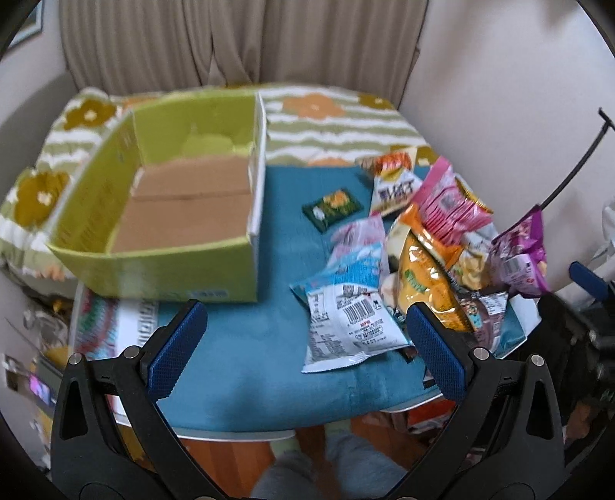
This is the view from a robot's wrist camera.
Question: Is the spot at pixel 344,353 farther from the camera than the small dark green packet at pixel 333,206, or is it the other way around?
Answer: the small dark green packet at pixel 333,206

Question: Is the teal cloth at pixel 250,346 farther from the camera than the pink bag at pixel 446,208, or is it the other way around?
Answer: the pink bag

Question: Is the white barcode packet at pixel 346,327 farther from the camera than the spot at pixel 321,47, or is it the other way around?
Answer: the spot at pixel 321,47

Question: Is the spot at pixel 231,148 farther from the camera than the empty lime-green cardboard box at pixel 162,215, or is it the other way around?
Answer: the spot at pixel 231,148

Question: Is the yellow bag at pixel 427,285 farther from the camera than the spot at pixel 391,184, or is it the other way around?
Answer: the spot at pixel 391,184

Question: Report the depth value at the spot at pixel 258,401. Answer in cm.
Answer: about 20.0 cm

